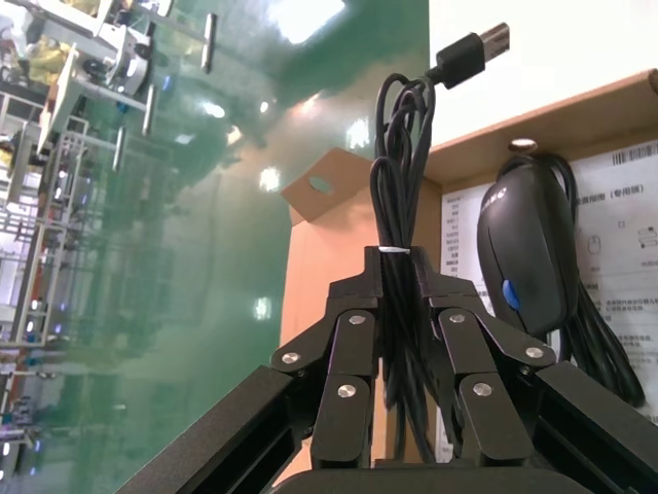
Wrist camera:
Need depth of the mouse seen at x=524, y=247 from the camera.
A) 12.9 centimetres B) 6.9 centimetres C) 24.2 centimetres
C)
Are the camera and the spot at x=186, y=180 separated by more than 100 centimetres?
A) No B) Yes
B)
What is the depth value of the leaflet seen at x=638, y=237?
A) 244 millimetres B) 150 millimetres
A)
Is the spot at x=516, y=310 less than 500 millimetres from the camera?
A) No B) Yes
B)
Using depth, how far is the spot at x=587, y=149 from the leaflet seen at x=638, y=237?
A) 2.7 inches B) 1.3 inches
A)
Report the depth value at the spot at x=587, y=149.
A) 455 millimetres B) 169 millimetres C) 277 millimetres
C)
